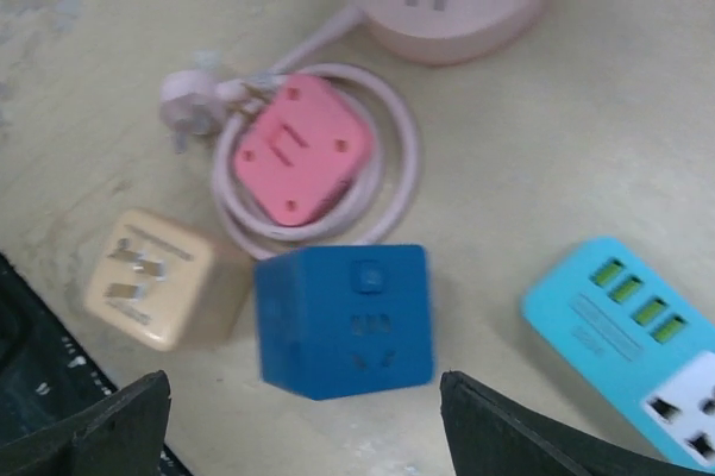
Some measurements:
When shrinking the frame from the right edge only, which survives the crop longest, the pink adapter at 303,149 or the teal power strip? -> The pink adapter.
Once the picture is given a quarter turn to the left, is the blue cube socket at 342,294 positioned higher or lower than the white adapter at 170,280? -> Higher.
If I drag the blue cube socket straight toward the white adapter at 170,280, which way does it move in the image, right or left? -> Left.
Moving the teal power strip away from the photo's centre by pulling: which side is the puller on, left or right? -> Right.
